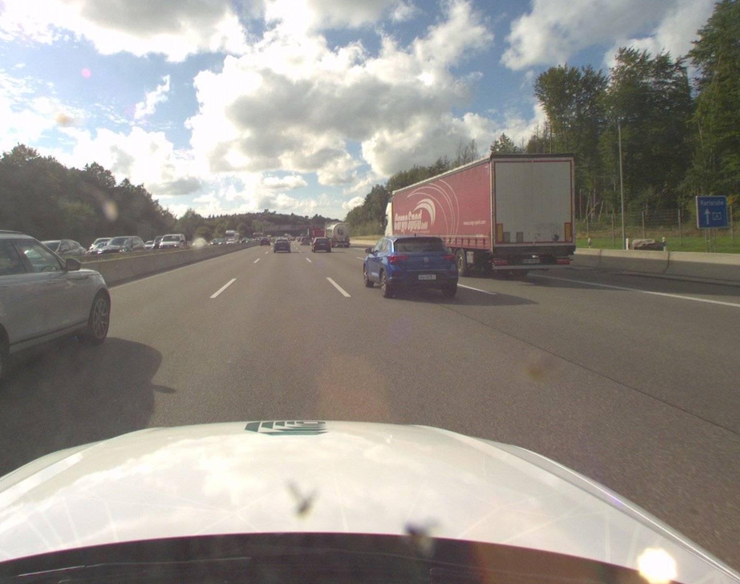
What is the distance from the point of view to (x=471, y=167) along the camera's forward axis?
56.5 ft

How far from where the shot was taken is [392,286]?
11.3m

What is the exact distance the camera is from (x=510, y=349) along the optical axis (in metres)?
6.88

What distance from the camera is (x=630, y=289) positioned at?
567 inches

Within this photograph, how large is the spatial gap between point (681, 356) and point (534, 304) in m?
4.48

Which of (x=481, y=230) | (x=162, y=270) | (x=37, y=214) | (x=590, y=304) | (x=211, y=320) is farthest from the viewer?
(x=37, y=214)

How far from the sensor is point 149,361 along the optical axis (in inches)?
229

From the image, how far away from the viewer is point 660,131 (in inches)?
2570

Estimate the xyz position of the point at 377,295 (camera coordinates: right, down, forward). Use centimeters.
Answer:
(10, 6, 1288)

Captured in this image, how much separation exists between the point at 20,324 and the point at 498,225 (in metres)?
13.2

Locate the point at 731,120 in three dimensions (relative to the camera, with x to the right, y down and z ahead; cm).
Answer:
(3596, -1764, 5631)

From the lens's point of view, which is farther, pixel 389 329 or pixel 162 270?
pixel 162 270

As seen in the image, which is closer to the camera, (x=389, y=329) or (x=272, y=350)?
(x=272, y=350)

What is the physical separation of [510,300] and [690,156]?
6880cm

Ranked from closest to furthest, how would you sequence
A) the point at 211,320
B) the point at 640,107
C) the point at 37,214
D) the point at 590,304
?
1. the point at 211,320
2. the point at 590,304
3. the point at 37,214
4. the point at 640,107

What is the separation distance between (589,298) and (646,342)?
4959 mm

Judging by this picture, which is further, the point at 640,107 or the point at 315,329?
the point at 640,107

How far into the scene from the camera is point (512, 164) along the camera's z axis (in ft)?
46.8

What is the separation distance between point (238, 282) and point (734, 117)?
7000cm

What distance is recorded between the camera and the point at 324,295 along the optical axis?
1274cm

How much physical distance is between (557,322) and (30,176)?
70.4 metres

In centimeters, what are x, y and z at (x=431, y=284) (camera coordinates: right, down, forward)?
(118, -19, 1074)

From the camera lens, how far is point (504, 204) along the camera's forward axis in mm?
14920
